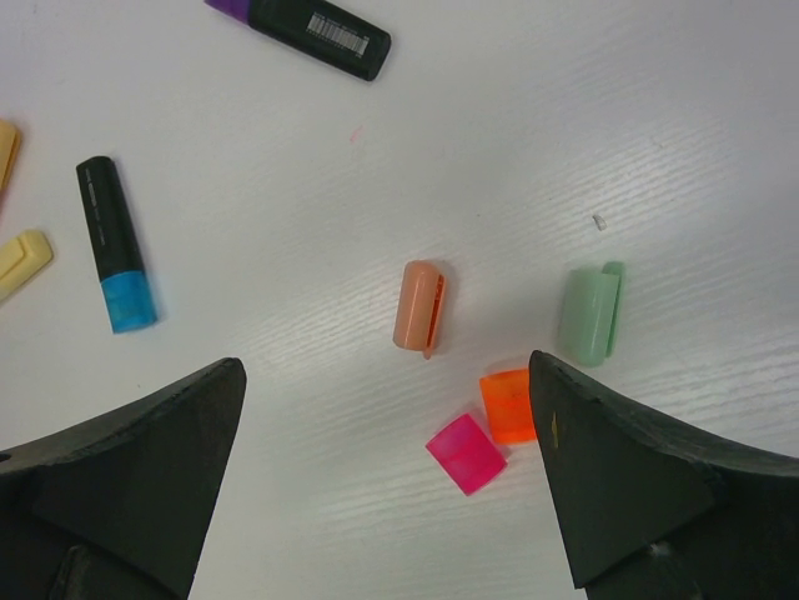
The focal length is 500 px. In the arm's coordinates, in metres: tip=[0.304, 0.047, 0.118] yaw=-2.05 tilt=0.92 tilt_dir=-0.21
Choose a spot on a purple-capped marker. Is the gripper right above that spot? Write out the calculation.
Purple-capped marker: pixel (312, 23)
Where the gripper would land: (455, 342)
Gap right in the image ≈ -0.062 m
Gap up in the image ≈ 0.155 m
Image right, in the arm's axes = (cos(yaw), sin(yaw)) = (cos(-2.05), sin(-2.05)) = (-0.461, -0.887)
Image up, in the arm's axes = (-sin(yaw), cos(yaw)) = (0.887, -0.461)
Move = gap right × image right + gap up × image up = -0.062 × (-0.461, -0.887) + 0.155 × (0.887, -0.461) = (0.166, -0.016) m
Target = tip + move = (0.304, 0.047) + (0.166, -0.016) = (0.470, 0.031) m
Length of the move = √(0.166² + (-0.016)²) = 0.167 m
Lined up (within 0.02 m)? 0.167 ≥ 0.02, so no
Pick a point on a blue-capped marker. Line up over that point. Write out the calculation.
Blue-capped marker: pixel (116, 244)
Where the gripper would land: (455, 342)
Gap right in the image ≈ -0.195 m
Gap up in the image ≈ 0.055 m
Image right, in the arm's axes = (cos(yaw), sin(yaw)) = (cos(-2.05), sin(-2.05)) = (-0.461, -0.887)
Image up, in the arm's axes = (-sin(yaw), cos(yaw)) = (0.887, -0.461)
Move = gap right × image right + gap up × image up = -0.195 × (-0.461, -0.887) + 0.055 × (0.887, -0.461) = (0.139, 0.148) m
Target = tip + move = (0.304, 0.047) + (0.139, 0.148) = (0.443, 0.195) m
Length of the move = √(0.139² + 0.148²) = 0.203 m
Lined up to begin with (within 0.02 m)? 0.203 ≥ 0.02, so no
